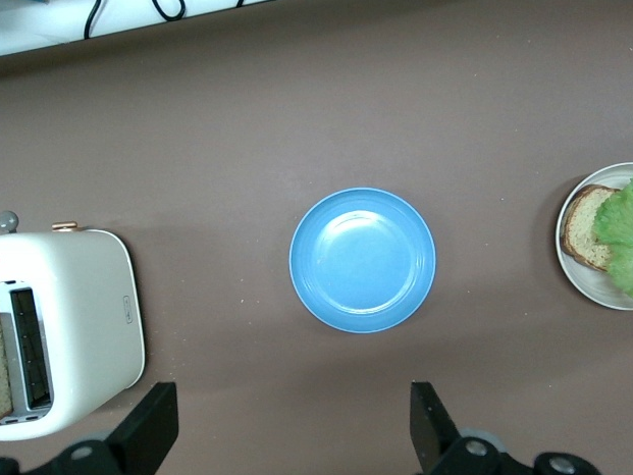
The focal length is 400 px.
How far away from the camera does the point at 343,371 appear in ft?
1.848

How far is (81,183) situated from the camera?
57.9 cm

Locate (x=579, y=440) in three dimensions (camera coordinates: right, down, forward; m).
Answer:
(0.372, 0.288, 0.548)

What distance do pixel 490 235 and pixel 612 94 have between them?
0.258m

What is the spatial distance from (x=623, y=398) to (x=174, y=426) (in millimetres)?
646

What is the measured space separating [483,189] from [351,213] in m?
0.190

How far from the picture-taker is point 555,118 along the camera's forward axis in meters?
0.547

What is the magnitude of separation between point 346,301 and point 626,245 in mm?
369

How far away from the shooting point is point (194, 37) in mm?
571

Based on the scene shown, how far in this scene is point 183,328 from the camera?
57.4 cm

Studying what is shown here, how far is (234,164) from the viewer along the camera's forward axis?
569 mm

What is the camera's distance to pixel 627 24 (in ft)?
1.774

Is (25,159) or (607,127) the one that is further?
(25,159)

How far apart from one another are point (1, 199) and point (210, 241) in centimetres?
32.0

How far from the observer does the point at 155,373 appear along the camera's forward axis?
1.891ft

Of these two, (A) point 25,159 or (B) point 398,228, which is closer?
(B) point 398,228

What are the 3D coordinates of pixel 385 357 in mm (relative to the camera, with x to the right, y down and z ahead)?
(99, 171, 560)

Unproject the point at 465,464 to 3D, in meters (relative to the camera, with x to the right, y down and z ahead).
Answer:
(0.037, 0.056, 0.096)

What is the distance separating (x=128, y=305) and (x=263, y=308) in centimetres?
18.3

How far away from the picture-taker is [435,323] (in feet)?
1.827
